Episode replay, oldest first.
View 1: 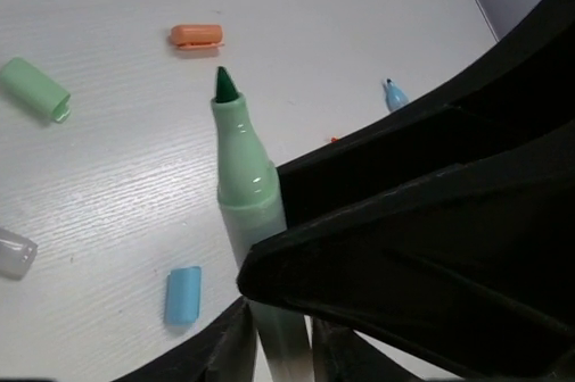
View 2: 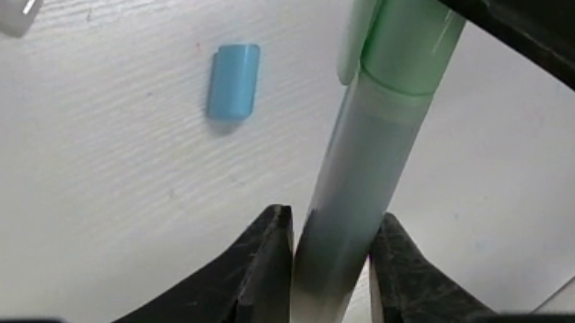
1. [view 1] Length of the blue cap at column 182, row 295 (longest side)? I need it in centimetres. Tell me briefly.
I'd guess 4.0 cm.
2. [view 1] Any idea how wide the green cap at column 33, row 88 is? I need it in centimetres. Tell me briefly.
Probably around 2.6 cm.
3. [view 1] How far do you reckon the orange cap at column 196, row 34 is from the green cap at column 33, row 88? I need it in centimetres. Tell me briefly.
Approximately 13.9 cm.
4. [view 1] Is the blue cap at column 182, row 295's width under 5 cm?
Yes.
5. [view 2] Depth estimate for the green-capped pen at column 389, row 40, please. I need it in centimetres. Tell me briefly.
That's 9.8 cm.
